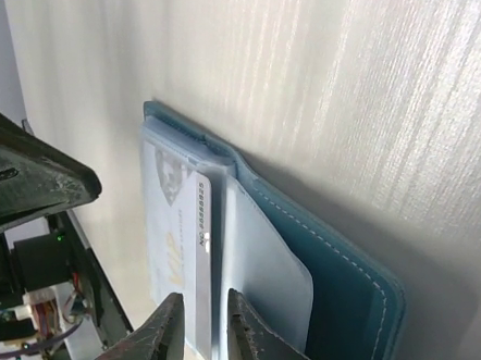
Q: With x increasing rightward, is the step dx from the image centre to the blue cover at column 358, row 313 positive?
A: yes
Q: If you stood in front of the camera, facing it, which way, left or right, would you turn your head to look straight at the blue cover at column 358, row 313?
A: left
